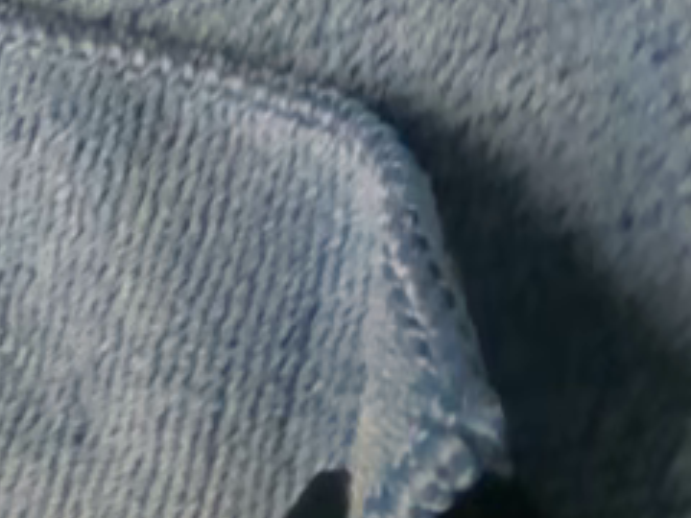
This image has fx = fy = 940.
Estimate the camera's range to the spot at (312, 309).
The depth is 10.4cm.
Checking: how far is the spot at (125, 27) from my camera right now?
The spot at (125, 27) sits about 10.8cm away.
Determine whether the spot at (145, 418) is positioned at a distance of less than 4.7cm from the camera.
no
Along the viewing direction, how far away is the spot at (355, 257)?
I'd estimate 9.9cm.
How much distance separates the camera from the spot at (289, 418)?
10.6cm.
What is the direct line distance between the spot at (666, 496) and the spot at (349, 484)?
Best guess: 3.3cm.
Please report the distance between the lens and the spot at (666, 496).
I'd estimate 9.5cm.
